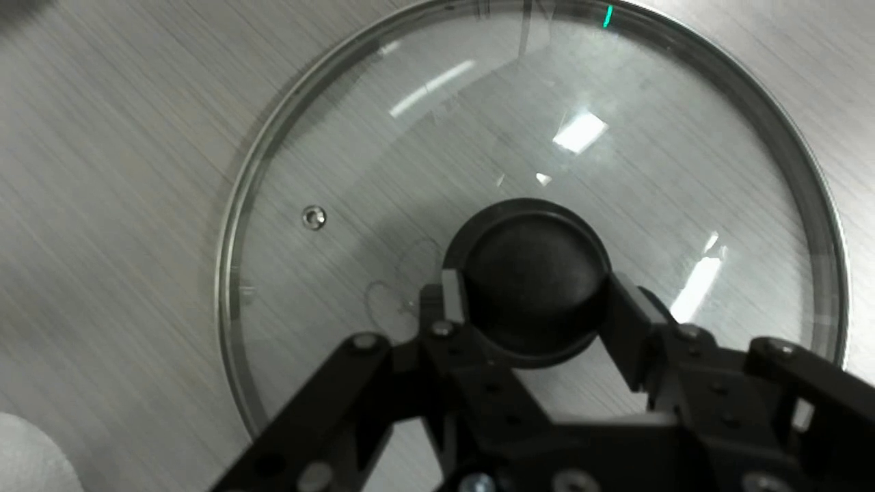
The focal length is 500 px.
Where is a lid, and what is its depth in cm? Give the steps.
Location: (484, 103)
Opposite edges: (225, 230), (813, 160)
Apparent size = √((813 - 225)² + (230 - 160)²) = 592 px
Actual size ≈ 24.4 cm
Distance from the camera = focal length × actual size / apparent size = 500 × 24.4 / 592 = 20.6 cm
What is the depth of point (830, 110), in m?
0.20
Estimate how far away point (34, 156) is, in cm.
23.3
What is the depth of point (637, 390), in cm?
14.2
